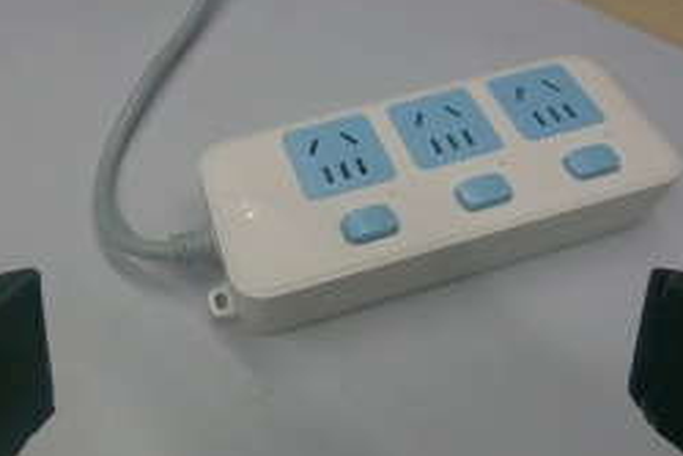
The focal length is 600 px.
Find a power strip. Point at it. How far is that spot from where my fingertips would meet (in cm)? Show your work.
Where the fingertips would meet: pixel (331, 287), depth ~ 11.2 cm
Power strip: pixel (388, 196), depth ~ 20.9 cm
Ahead = object depth - fingertip depth = 20.9 - 11.2 = 9.7 cm
Right of the fingertips ~ 2.7 cm
Down from the fingertips ~ -2.6 cm
Distance = sqrt(ahead**2 + right**2 + down**2) = sqrt(9.7**2 + 2.7**2 + (-2.6)**2) = 10.4 cm
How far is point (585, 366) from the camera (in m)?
0.201
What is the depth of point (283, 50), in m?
0.298
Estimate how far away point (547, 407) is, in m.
0.194
